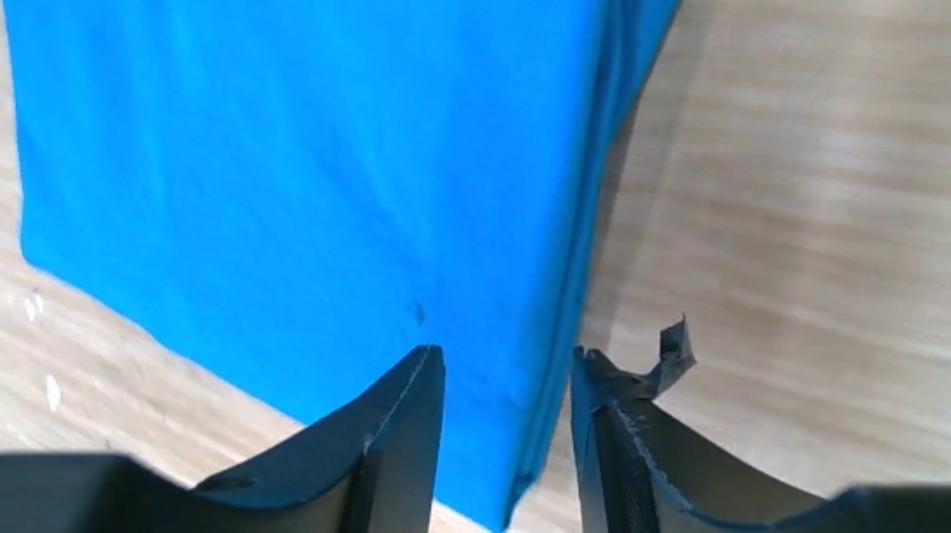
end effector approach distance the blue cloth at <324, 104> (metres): 0.078
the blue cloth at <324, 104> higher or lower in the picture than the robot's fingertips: higher
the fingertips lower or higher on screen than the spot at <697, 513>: higher
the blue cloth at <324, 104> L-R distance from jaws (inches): 2.0 left
